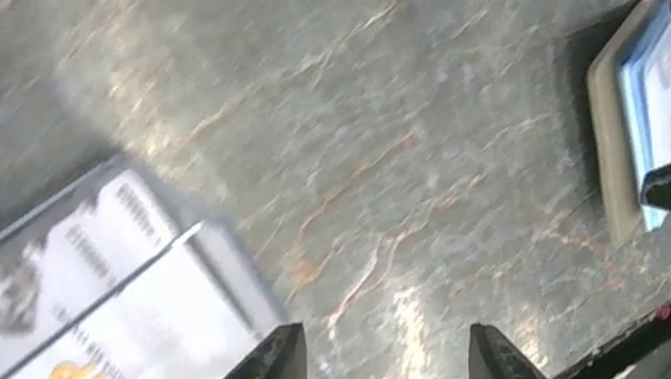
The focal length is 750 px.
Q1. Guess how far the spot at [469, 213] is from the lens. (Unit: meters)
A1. 0.320 m

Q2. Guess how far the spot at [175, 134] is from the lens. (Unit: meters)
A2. 0.235 m

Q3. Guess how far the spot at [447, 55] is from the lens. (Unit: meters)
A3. 0.285 m

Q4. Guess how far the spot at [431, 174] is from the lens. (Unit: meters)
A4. 0.300 m

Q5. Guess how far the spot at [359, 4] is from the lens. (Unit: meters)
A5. 0.257 m

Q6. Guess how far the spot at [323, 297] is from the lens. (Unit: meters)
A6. 0.289 m

